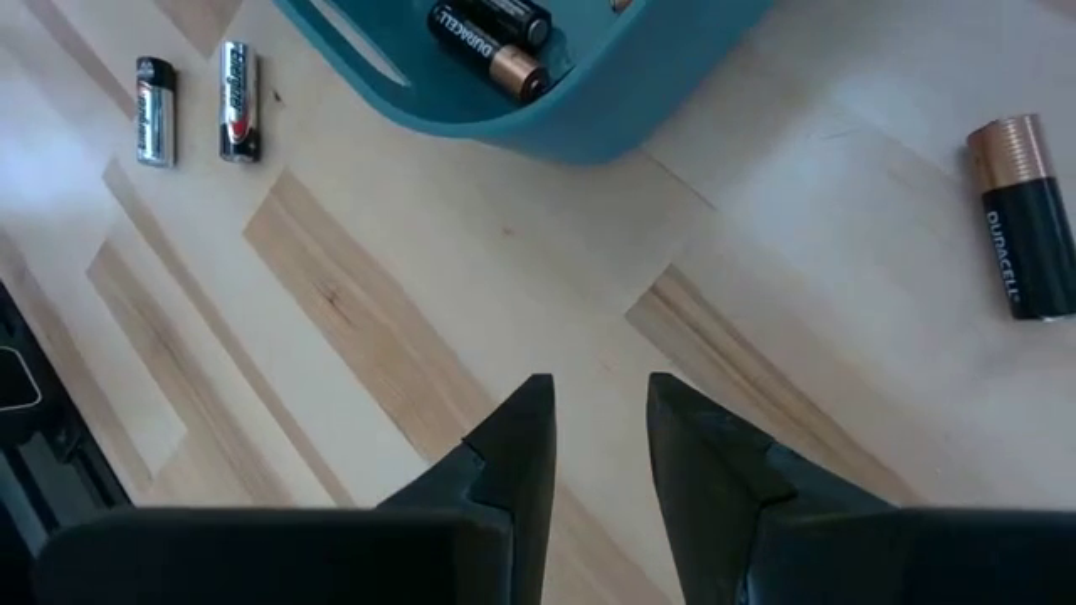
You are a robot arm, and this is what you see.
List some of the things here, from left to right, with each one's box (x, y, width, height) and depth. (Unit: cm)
small silver black battery: [136, 57, 41, 109]; 25.2 cm
black copper battery: [219, 40, 42, 123]; 23.0 cm
blue plastic bin: [276, 0, 494, 163]; 11.1 cm
black copper battery: [427, 2, 123, 101]; 17.4 cm
black copper battery: [968, 114, 108, 207]; 12.7 cm

